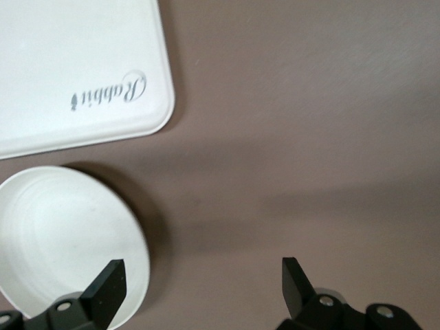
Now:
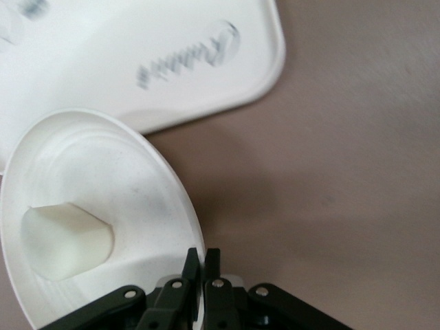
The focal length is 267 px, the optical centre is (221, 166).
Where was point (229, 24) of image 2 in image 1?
[140, 72]
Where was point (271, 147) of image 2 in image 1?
[169, 165]
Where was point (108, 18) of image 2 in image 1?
[44, 49]
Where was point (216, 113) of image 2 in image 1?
[131, 136]
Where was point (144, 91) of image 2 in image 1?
[76, 113]
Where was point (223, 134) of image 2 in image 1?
[136, 152]
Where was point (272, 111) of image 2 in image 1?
[170, 140]
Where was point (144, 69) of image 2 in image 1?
[76, 96]
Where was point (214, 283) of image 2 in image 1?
on the gripper
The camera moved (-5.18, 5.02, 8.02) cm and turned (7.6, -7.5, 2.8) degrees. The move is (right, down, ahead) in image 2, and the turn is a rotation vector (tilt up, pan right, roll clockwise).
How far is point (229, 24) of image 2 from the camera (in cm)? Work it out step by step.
In image 1: (140, 72)
Lens distortion: small
Without the rotation = (140, 72) rotated by (-7.6, 7.5, -2.8) degrees = (176, 115)
Disparity in y = 115 − 24 = 91 px
Pixels from centre = 115 − 166 = -51 px
Depth = (focal length × move down − pixels from centre × move ahead) ÷ disparity = (267 × 5.02 − (-51) × 8.02) ÷ 91 = (1340.34 − (-409.02)) ÷ 91 = 1749.36 ÷ 91 = 19.2 cm
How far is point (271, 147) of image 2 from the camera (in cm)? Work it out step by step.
In image 1: (169, 165)
Lens distortion: small
Without the rotation = (169, 165) rotated by (-7.6, 7.5, -2.8) degrees = (205, 202)
Disparity in x = 205 − 271 = -66 px
Pixels from centre = 205 − 221 = -16 px
Depth = (focal length × move right − pixels from centre × move ahead) ÷ disparity = (267 × (-5.18) − (-16) × 8.02) ÷ (-66) = (-1383.06 − (-128.32)) ÷ (-66) = -1254.74 ÷ (-66) = 19.0 cm
